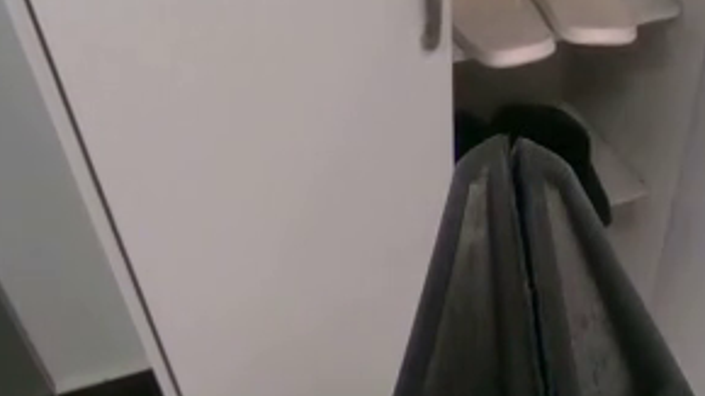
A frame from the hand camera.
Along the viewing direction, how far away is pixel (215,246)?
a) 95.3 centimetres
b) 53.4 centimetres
b
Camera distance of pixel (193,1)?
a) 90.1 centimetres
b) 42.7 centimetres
b
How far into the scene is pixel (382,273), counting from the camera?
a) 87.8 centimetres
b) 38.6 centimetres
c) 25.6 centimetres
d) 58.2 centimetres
d
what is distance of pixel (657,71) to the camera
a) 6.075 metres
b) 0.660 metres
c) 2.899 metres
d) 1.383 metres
b
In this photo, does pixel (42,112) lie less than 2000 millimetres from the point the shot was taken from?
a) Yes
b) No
a
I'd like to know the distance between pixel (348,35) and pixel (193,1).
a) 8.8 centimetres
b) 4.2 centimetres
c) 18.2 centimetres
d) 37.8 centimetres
a
